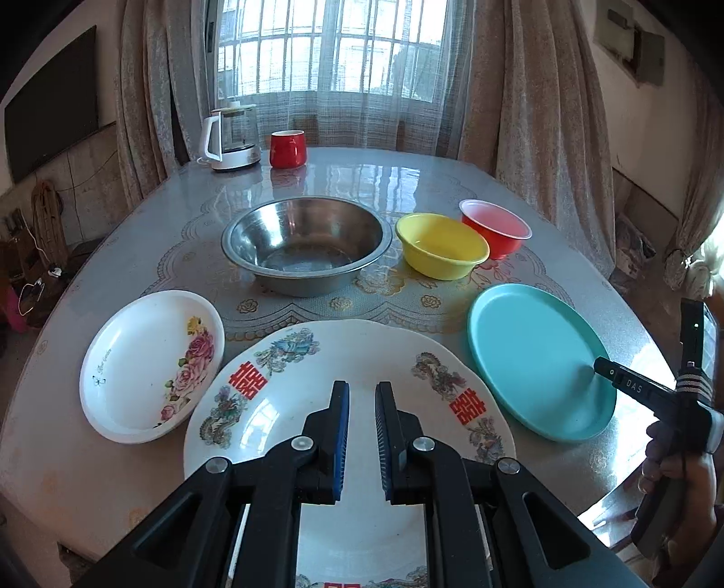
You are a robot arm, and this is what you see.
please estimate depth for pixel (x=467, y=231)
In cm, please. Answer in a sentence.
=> Along the camera's viewing axis, pixel (x=467, y=231) is 33.4 centimetres out.
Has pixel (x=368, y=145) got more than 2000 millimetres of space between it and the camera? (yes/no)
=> No.
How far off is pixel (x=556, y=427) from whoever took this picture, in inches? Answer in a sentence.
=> Pixel (x=556, y=427) is at a depth of 7.3 inches.
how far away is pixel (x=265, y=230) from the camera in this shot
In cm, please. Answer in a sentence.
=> Measured from the camera, pixel (x=265, y=230) is 30.4 centimetres away.
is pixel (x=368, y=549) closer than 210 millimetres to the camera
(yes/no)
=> Yes.
